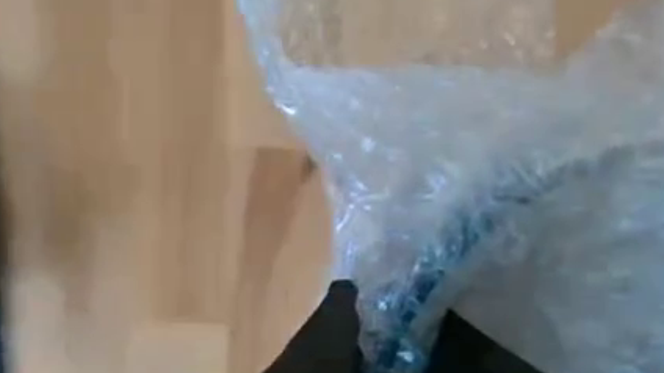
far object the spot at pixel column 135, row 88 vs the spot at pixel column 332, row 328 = spot at pixel column 135, row 88
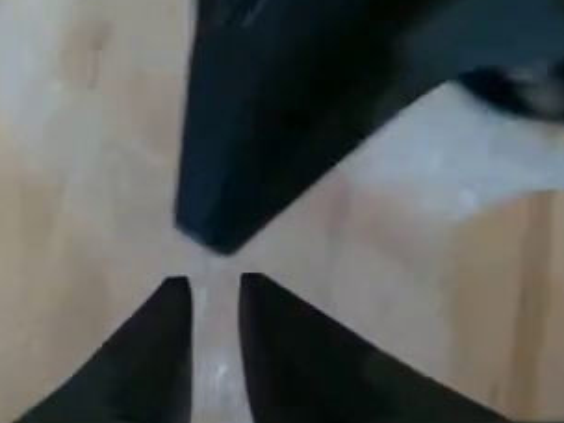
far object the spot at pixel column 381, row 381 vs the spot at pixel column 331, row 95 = spot at pixel column 331, row 95
